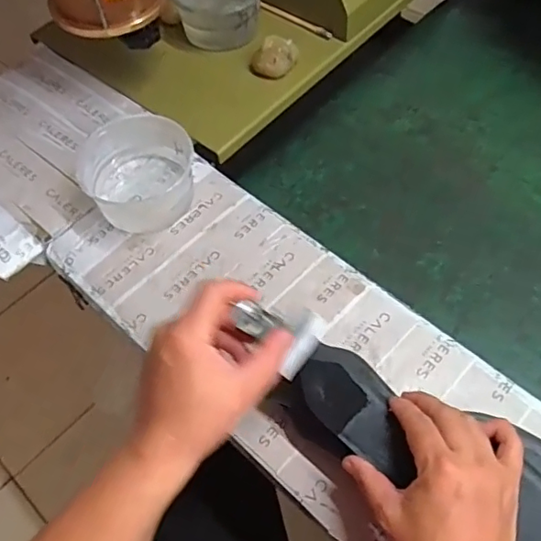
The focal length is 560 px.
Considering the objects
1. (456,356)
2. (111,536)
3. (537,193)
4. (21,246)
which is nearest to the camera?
(111,536)

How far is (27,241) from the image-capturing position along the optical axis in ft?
1.874

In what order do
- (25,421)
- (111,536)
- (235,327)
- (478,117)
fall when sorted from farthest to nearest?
(25,421), (478,117), (235,327), (111,536)

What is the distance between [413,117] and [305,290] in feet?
1.093

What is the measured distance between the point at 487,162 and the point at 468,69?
17.3 centimetres

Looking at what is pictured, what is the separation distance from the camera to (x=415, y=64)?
2.598 ft

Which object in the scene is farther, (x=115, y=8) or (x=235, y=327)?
(x=115, y=8)

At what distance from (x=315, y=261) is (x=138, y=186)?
213 millimetres

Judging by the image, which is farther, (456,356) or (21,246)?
(21,246)

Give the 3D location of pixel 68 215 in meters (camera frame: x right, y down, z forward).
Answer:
(-0.217, -0.060, 0.598)

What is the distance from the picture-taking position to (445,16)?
2.925 feet

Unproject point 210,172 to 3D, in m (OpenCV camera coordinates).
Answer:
(-0.067, -0.109, 0.619)

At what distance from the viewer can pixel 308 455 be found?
0.453 meters

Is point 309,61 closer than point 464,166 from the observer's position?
No

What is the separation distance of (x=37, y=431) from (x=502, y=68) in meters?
1.293

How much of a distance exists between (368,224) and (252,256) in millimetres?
162

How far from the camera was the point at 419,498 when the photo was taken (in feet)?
1.145

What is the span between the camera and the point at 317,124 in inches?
29.62

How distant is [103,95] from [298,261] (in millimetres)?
342

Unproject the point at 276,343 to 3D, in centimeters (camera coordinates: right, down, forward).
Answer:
(0.4, 4.8, 37.0)

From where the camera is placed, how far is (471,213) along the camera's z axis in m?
0.637

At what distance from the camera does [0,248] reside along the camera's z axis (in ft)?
1.870

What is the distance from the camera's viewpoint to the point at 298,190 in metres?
0.686
